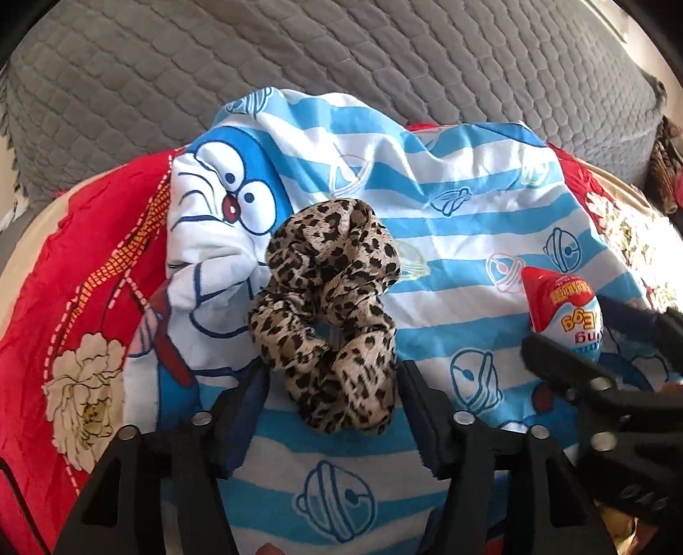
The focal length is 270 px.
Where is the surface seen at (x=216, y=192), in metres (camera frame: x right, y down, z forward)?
(-0.071, -0.049, 0.137)

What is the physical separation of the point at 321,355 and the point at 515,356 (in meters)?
0.115

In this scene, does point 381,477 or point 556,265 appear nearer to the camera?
point 381,477

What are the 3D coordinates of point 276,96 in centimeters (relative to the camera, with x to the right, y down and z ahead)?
(-3.9, -11.3, 13.7)

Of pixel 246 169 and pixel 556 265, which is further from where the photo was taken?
pixel 556 265

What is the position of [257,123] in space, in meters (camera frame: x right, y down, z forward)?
(-0.049, -0.092, 0.136)

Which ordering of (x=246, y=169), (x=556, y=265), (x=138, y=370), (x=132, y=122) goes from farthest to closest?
(x=132, y=122) > (x=556, y=265) > (x=246, y=169) > (x=138, y=370)

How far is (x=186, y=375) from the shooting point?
0.330 ft

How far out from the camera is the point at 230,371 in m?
0.119

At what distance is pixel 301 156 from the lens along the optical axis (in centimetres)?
14.8

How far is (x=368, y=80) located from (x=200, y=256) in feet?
1.264

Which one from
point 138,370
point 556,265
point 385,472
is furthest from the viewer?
point 556,265

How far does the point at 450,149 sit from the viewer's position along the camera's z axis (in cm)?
16.5

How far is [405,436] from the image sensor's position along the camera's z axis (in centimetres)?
10.8

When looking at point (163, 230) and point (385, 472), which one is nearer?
point (385, 472)

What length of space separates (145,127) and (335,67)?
12.06 inches

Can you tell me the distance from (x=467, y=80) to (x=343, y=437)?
20.89 inches

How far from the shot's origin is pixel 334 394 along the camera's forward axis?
0.309ft

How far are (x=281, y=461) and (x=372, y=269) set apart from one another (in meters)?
0.091

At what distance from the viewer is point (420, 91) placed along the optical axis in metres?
0.354

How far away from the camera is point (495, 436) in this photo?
6.3 cm

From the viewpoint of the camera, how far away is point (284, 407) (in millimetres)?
113
